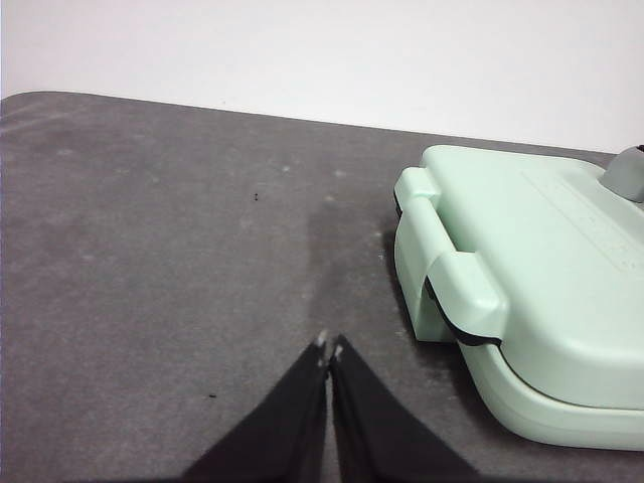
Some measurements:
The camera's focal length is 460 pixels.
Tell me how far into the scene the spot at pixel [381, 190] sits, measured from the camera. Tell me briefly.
Approximately 51 cm.

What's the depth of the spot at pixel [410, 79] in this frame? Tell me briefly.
It's roughly 69 cm from the lens.

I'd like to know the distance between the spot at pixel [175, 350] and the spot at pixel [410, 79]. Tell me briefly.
Roughly 56 cm.

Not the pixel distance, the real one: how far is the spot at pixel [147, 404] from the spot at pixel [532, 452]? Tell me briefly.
Straight line: 21 cm.

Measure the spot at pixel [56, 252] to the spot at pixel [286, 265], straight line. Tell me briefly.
They're about 17 cm apart.

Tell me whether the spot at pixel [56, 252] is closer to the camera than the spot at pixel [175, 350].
No.

